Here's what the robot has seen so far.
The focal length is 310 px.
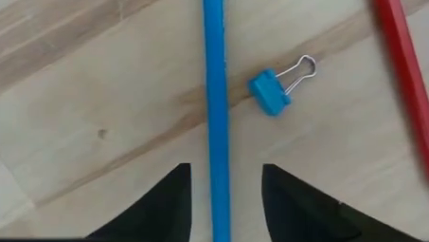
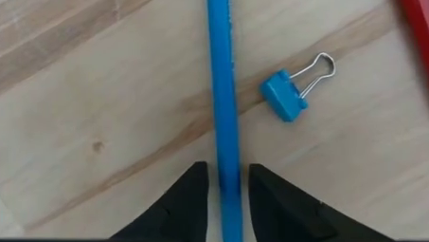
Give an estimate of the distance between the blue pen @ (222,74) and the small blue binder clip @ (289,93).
0.022 meters
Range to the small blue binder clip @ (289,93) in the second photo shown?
0.099 meters
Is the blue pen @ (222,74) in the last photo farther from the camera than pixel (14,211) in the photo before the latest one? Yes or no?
no
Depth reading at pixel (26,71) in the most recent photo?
0.098 meters
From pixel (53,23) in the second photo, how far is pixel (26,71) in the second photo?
0.019 meters
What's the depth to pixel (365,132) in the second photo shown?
0.108 meters
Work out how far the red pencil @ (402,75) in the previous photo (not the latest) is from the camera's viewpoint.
0.117 meters
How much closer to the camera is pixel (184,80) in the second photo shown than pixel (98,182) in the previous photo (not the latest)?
0.021 meters
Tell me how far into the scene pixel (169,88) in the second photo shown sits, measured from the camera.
0.101 meters
